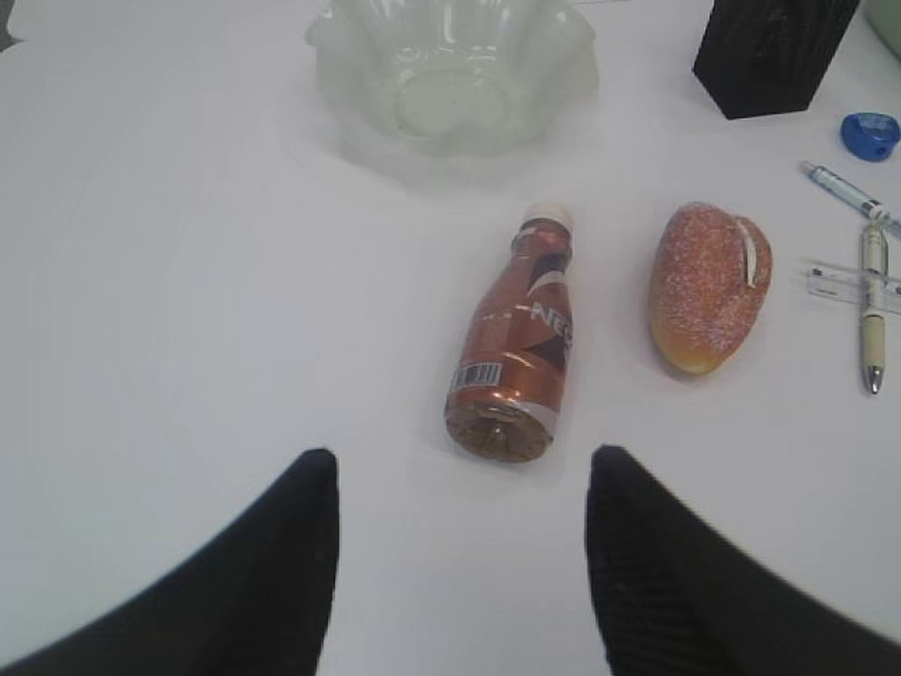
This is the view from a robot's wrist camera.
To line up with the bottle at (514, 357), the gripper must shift right.
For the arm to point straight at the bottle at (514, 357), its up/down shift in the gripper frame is 7.0 cm down.
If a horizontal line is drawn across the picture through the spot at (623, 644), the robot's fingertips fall above it.
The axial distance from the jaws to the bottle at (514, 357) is 21.3 cm.
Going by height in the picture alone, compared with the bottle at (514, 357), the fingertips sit lower.
